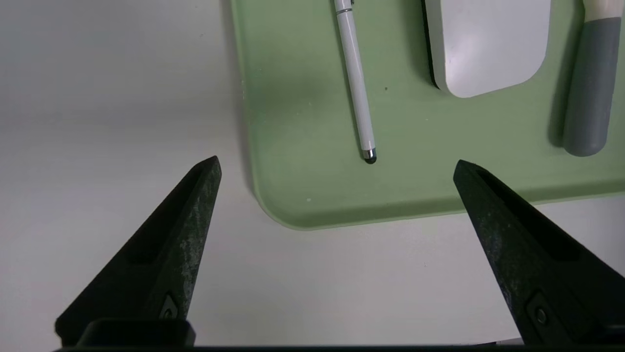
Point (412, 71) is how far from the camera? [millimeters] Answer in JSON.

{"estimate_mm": 197}

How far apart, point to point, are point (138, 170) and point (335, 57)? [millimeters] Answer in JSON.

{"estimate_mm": 141}

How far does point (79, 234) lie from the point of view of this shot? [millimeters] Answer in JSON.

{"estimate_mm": 205}

